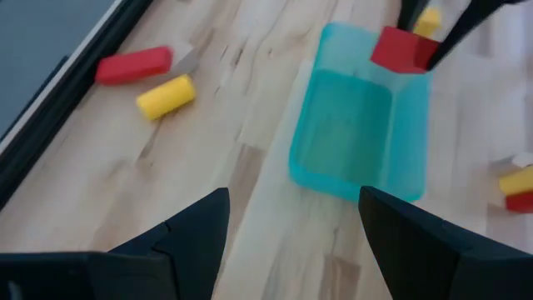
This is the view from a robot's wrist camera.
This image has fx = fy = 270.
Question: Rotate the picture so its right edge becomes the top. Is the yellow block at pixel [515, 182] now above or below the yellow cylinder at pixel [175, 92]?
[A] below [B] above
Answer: [B]

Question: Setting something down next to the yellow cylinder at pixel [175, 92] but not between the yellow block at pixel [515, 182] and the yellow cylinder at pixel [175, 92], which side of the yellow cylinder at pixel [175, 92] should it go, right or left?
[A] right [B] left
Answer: [B]

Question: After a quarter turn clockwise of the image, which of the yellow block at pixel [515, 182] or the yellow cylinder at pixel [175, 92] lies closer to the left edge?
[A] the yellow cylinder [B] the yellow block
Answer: [B]

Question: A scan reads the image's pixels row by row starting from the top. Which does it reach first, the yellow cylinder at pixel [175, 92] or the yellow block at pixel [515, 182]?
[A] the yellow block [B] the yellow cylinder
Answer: [B]

